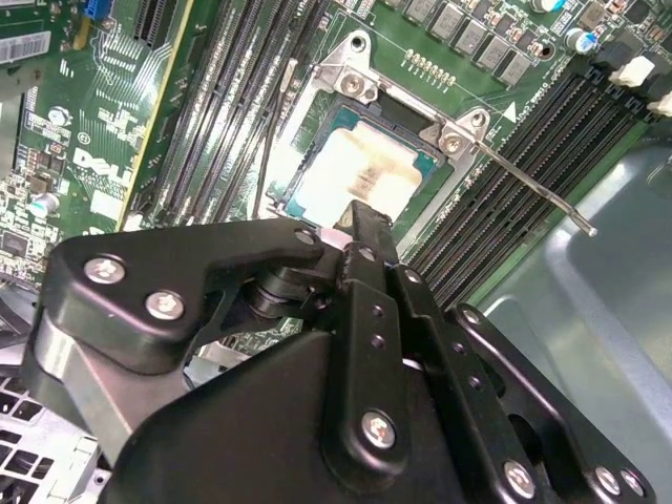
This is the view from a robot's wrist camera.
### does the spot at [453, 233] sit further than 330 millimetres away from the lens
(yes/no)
No

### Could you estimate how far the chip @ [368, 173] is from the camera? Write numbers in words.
One hundred seventy-two millimetres

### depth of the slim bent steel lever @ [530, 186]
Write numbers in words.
One hundred seventy-nine millimetres

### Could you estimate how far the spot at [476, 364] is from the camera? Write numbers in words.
Ninety-two millimetres

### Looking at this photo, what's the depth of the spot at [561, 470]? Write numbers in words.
Eighty-five millimetres

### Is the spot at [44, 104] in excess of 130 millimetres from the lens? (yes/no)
Yes

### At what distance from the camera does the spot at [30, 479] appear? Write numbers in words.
Two hundred sixteen millimetres

